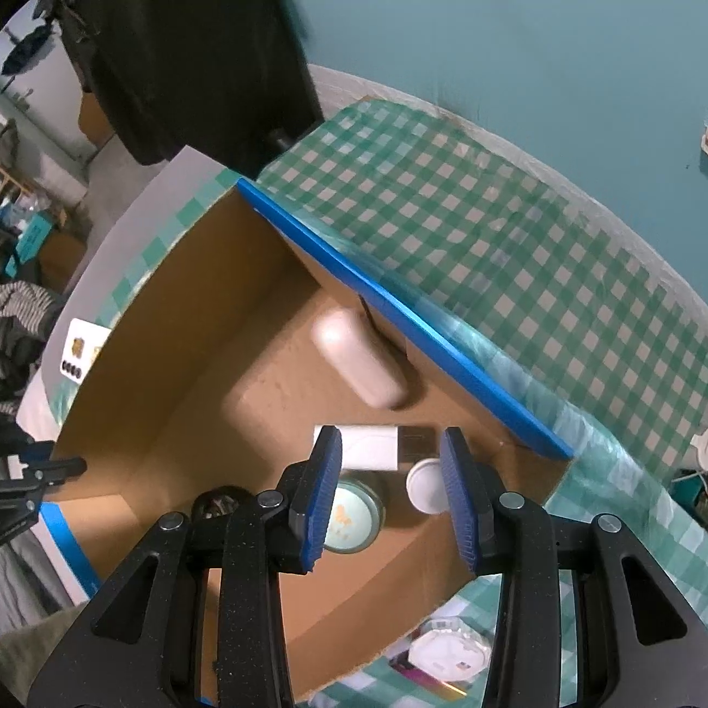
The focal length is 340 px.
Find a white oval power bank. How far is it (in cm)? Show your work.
Location: (344, 337)
Endpoints: (324, 314), (398, 404)
Span in the image = √((398 - 324)² + (404 - 314)²) = 117 px
Physical span ≈ 8.0 cm
Distance = focal length × physical span / span in the image = 340 × 8.0 / 117 = 23.2 cm
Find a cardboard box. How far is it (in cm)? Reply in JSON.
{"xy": [208, 386], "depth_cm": 25.3}
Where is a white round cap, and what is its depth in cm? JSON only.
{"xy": [426, 490], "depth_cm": 17.1}
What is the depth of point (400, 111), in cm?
69.6
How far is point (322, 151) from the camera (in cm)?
70.4
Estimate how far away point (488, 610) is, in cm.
19.9
